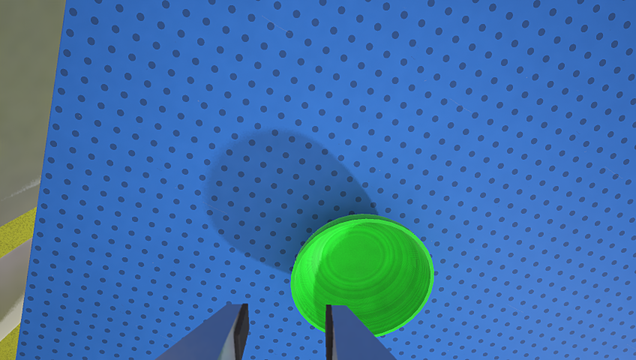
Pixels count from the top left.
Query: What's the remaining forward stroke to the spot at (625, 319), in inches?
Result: 6.8
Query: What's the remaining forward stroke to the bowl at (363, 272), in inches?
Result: 6.3
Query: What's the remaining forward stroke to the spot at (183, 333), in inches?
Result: 6.2
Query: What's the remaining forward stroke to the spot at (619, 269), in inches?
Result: 6.8
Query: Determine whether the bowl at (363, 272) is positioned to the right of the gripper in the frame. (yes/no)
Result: yes
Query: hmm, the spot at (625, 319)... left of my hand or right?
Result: right
